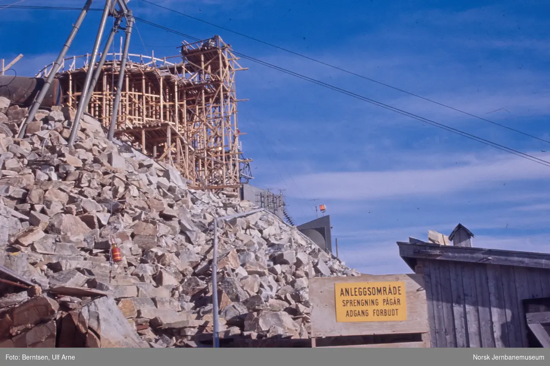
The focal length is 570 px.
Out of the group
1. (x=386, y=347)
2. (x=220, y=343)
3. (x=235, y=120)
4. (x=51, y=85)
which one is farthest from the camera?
(x=235, y=120)

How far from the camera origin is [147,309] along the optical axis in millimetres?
13094

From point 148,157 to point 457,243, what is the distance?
18438 millimetres

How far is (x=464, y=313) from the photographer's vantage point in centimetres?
1000

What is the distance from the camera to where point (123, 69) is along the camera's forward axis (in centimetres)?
2603

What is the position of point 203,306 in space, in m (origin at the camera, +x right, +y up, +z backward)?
(-1.85, -3.21, -14.73)

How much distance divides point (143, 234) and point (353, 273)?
10.5 meters

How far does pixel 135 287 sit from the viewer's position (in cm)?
1392

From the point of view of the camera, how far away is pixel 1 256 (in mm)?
13430

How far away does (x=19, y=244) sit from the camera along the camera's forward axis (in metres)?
14.9

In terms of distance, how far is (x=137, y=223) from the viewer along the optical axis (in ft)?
58.4

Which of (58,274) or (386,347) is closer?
(386,347)

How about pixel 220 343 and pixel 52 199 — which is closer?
pixel 220 343

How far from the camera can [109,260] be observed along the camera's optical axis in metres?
15.4

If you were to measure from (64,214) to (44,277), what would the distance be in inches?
144

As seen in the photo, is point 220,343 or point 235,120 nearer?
point 220,343

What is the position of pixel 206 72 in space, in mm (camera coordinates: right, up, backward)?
(-4843, 7739, -39781)

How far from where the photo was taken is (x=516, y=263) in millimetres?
9758

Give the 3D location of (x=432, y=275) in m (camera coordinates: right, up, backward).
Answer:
(2.85, -1.67, -10.27)

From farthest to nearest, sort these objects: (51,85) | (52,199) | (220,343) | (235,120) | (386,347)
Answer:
1. (235,120)
2. (51,85)
3. (52,199)
4. (220,343)
5. (386,347)

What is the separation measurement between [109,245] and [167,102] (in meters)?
22.6

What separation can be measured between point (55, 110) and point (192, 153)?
1167cm

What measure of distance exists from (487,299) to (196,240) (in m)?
11.2
